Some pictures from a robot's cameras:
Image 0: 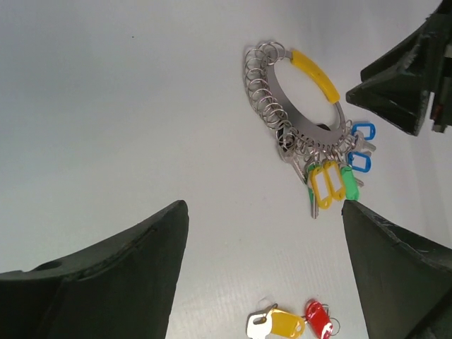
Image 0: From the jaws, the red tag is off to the right as seen in the photo.
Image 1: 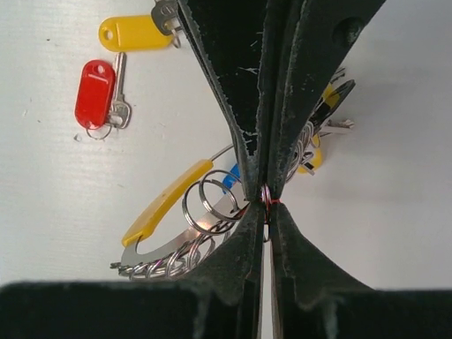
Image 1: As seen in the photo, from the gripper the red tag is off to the left.
